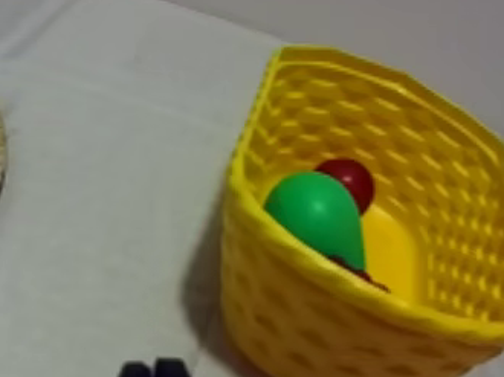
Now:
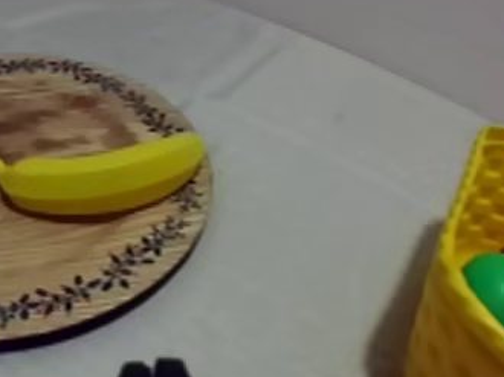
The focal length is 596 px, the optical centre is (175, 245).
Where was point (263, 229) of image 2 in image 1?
[63, 182]
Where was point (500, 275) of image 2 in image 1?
[312, 194]
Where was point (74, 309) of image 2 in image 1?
out of view
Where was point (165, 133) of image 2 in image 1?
out of view
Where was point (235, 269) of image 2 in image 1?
[37, 226]
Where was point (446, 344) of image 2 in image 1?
[252, 270]
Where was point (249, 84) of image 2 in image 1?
[43, 39]
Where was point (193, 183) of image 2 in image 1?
out of view
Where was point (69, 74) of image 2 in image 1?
out of view
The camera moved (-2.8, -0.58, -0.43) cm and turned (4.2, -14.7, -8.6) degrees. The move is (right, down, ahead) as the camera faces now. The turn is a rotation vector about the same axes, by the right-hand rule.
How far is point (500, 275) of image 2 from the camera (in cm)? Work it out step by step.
In image 1: (312, 194)
Lens distortion: too large to triangulate
Estimated depth ≈ 31.3 cm
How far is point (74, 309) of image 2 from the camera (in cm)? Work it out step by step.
In image 1: out of view, so can't triangulate
Estimated depth ≈ 31.2 cm
